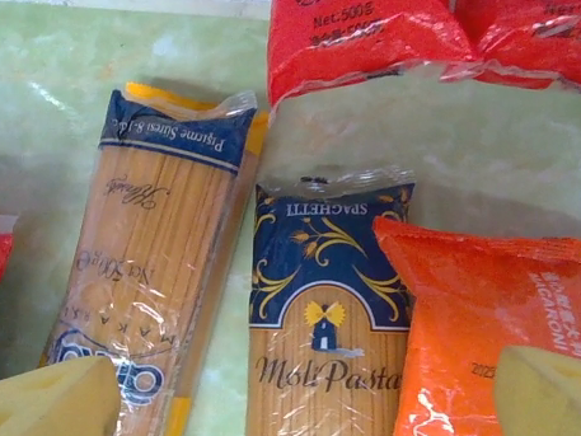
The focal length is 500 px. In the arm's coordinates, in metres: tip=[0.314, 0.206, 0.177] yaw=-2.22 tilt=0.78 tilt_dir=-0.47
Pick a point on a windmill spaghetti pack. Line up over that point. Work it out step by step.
Windmill spaghetti pack: at (326, 346)
Spot straight below the gripper: (361, 360)
Offset right in the image ≈ -0.015 m
Offset up in the image ≈ 0.006 m
Image right, in the arm's axes = (cos(yaw), sin(yaw)) = (cos(-2.22), sin(-2.22)) = (-0.605, -0.797)
Image up, in the arm's axes = (-sin(yaw), cos(yaw)) = (0.797, -0.605)
Move = offset right × image right + offset up × image up = -0.015 × (-0.605, -0.797) + 0.006 × (0.797, -0.605) = (0.014, 0.008) m
New position = tip + move = (0.314, 0.206) + (0.014, 0.008) = (0.328, 0.214) m
Length of the move = √(0.014² + 0.008²) = 0.016 m
Already lined up (within 0.02 m)? 0.016 < 0.02, so yes
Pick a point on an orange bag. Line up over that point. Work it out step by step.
Orange bag: at (523, 308)
Spot straight below the gripper: (361, 360)
Offset right in the image ≈ 0.065 m
Offset up in the image ≈ 0.018 m
Image right, in the arm's axes = (cos(yaw), sin(yaw)) = (cos(-2.22), sin(-2.22)) = (-0.605, -0.797)
Image up, in the arm's axes = (-sin(yaw), cos(yaw)) = (0.797, -0.605)
Move = offset right × image right + offset up × image up = 0.065 × (-0.605, -0.797) + 0.018 × (0.797, -0.605) = (-0.025, -0.063) m
New position = tip + move = (0.314, 0.206) + (-0.025, -0.063) = (0.289, 0.143) m
Length of the move = √((-0.025)² + (-0.063)²) = 0.068 m
Already lined up (within 0.02 m)? 0.068 ≥ 0.02, so no
